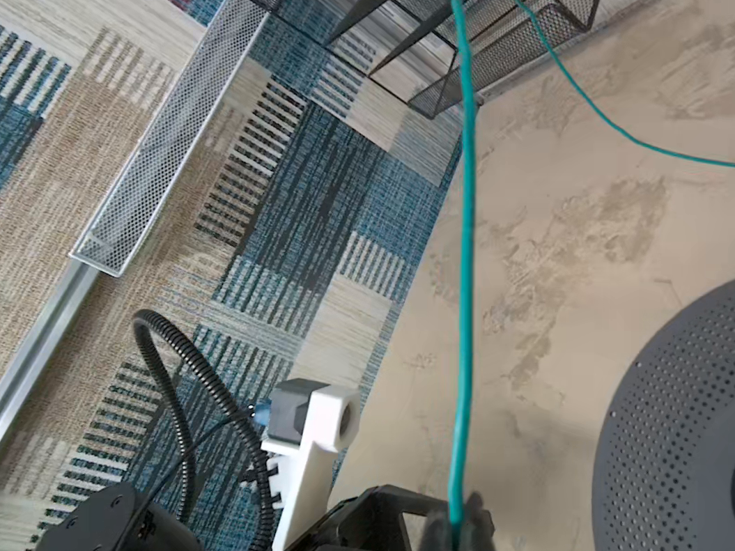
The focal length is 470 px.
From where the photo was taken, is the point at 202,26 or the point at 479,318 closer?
the point at 479,318

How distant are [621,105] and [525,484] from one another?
364mm

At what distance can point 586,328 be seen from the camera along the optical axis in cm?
37.5

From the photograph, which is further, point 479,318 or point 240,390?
point 240,390

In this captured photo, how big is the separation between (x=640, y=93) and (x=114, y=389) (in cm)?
71.2

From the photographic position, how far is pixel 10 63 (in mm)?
646

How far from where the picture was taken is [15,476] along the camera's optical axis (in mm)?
646

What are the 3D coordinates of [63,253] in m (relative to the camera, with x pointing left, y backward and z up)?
(0.363, -0.661, 0.025)

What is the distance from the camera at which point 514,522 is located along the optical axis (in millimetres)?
365

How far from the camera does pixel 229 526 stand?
724 millimetres

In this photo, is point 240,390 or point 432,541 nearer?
point 432,541

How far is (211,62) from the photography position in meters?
0.673

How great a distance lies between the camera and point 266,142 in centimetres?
74.3

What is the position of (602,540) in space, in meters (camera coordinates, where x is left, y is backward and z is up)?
(-0.121, -0.223, -0.128)

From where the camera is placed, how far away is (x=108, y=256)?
2.003ft

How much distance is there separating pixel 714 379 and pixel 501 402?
0.814 feet

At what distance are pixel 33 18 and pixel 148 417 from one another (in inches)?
19.01
